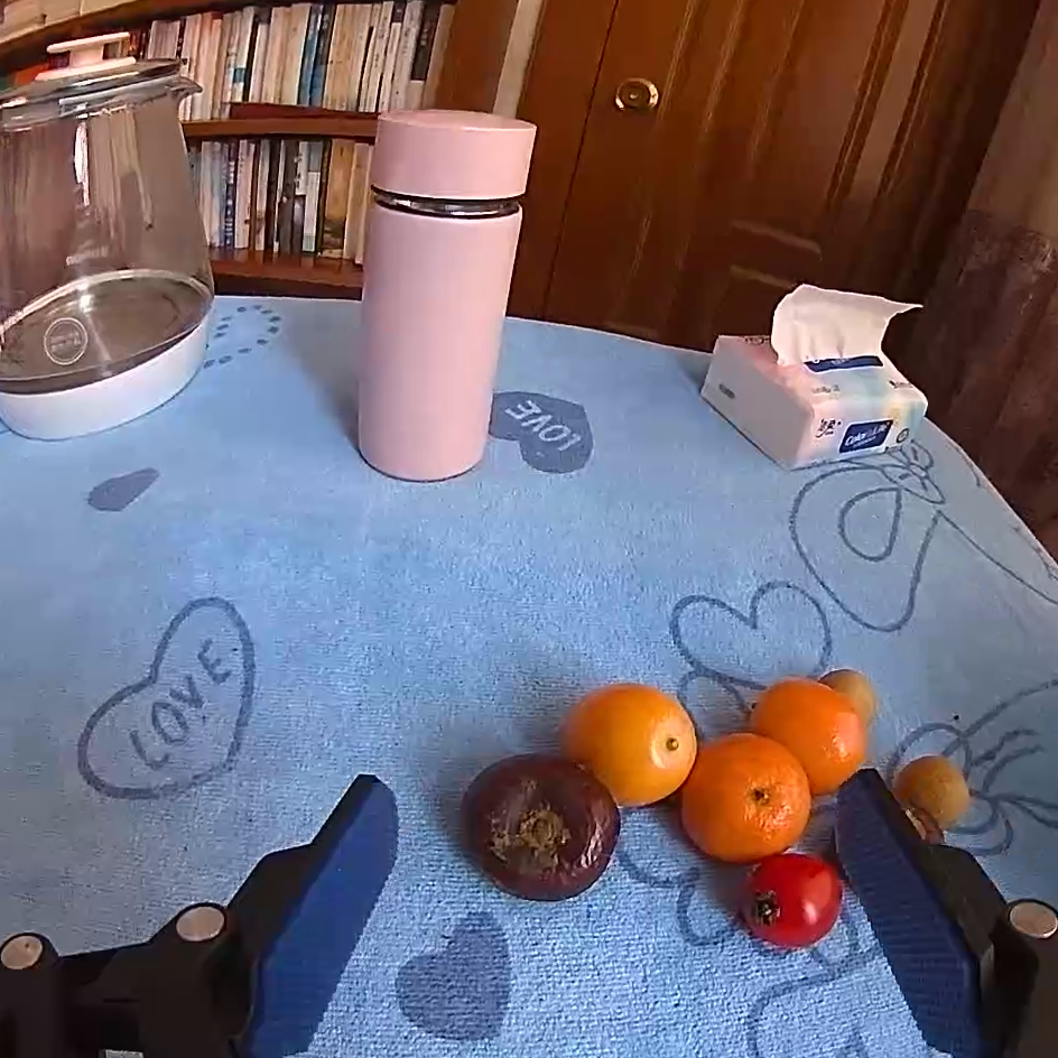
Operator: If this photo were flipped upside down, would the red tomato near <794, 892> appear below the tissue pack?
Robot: no
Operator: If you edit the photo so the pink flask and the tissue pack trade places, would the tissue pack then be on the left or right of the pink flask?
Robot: left
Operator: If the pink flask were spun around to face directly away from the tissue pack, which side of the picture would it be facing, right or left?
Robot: left
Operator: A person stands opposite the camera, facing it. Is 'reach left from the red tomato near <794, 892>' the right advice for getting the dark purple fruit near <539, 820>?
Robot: no
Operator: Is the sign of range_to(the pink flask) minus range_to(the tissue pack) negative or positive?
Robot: negative
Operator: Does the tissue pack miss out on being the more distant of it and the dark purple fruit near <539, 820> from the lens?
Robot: no
